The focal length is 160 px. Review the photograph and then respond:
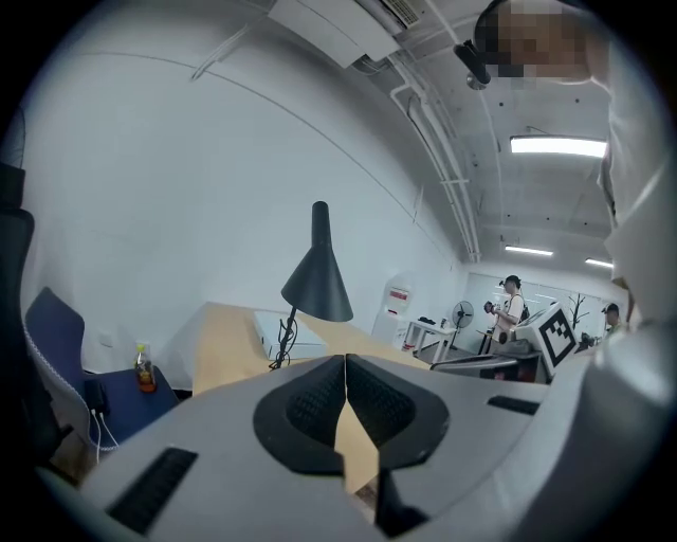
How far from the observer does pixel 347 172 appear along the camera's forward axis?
1.264 metres

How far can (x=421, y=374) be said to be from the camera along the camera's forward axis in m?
0.071

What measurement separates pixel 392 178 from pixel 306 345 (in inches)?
75.84

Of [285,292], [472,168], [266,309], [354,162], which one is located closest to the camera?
[285,292]

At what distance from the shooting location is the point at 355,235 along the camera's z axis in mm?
1431

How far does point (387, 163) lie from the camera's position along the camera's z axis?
1.580m

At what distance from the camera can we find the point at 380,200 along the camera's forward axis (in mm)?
1581

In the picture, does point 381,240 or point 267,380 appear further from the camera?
point 381,240

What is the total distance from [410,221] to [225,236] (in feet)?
6.936

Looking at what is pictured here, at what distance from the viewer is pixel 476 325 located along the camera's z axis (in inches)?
151.22

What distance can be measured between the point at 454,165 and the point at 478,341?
488.4 cm

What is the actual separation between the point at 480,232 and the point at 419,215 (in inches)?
145.21

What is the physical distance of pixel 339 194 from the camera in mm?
1248

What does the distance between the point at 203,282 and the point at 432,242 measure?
3.125 meters

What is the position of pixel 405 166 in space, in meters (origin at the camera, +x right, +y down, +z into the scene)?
(0.879, -1.412, 1.823)

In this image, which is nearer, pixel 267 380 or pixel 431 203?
pixel 267 380

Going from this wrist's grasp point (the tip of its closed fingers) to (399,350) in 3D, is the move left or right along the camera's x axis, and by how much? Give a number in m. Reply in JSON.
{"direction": "right", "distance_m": 0.349}

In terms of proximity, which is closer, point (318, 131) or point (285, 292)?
point (285, 292)

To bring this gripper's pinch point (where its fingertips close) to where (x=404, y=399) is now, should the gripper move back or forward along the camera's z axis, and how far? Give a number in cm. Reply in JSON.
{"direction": "back", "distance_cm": 5.0}

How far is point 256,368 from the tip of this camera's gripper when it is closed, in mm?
468

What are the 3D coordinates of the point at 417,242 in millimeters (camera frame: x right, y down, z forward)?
(1158, -435, 2236)

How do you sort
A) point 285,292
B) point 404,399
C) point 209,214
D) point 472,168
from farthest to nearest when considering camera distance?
point 472,168, point 209,214, point 285,292, point 404,399

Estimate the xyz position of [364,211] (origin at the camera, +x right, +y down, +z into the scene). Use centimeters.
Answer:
(23.2, -58.0, 145.6)

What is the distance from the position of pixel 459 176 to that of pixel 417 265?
1415 mm

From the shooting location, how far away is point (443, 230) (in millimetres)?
2987

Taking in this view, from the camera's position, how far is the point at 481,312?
12.533 feet

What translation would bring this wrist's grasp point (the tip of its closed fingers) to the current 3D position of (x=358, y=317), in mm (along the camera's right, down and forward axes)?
(180, 419, 1512)
